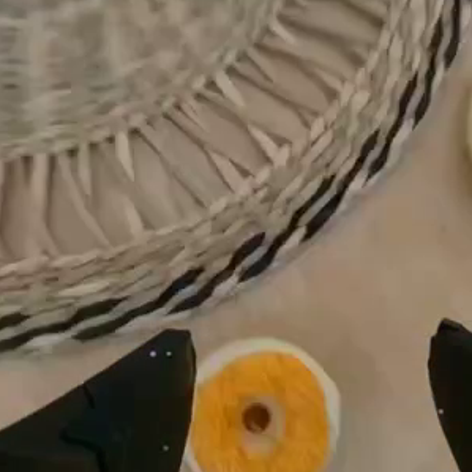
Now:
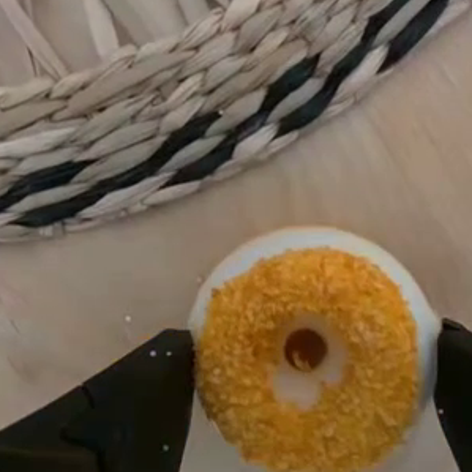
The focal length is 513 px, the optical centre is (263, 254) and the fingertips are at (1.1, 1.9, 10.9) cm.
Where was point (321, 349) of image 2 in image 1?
[267, 417]
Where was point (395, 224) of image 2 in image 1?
[315, 334]
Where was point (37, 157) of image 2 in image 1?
[90, 296]
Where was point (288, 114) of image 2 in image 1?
[247, 268]
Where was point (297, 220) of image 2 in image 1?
[251, 333]
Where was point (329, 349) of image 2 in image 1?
[272, 416]
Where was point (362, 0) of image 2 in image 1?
[289, 201]
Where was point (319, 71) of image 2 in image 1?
[265, 242]
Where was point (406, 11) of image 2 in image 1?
[316, 206]
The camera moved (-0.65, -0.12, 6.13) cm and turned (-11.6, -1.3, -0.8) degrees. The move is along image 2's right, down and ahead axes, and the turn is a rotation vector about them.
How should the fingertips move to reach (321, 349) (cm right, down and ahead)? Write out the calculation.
In image 1: (267, 417)
Lens distortion: small
Without the rotation = (267, 417) rotated by (11.6, 1.3, 0.8) degrees = (277, 308)
Shift in x = 277 - 321 = -44 px
Pixels from centre = 277 - 263 = 14 px
Depth = (focal length * move right - pixels from centre * move ahead) / shift = (513 * (-0.65) - 14 * 6.13) / (-44) = (-333.45 - 85.82) / (-44) = -419.27 / (-44) = 9.5 cm
Right of the camera = (x - centre x) * depth / focal length = (321 - 263) * 9.5 / 513 = 1.1 cm
Down from the camera = (y - centre y) * depth / focal length = (349 - 254) * 9.5 / 513 = 1.8 cm
From the fingertips = (right, down, depth) - fingertips = (1.1, 1.8, 9.5) - (1.1, 1.9, 10.9) = (0.0, -0.1, -1.4) cm
Between the fingers? yes
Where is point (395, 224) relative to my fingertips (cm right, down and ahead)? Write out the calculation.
In image 1: (315, 334)
Lens distortion: small
Without the rotation = (315, 334) rotated by (11.6, 1.3, 0.8) degrees = (326, 230)
Shift in x = 326 - 395 = -69 px
Pixels from centre = 326 - 263 = 63 px
Depth = (focal length * move right - pixels from centre * move ahead) / shift = (513 * (-0.65) - 63 * 6.13) / (-69) = (-333.45 - 386.19) / (-69) = -719.64 / (-69) = 10.4 cm
Right of the camera = (x - centre x) * depth / focal length = (395 - 263) * 10.4 / 513 = 2.7 cm
Down from the camera = (y - centre y) * depth / focal length = (224 - 254) * 10.4 / 513 = -0.6 cm
From the fingertips = (right, down, depth) - fingertips = (2.7, -0.6, 10.4) - (1.1, 1.9, 10.9) = (1.6, -2.5, -0.5) cm
Between the fingers? no
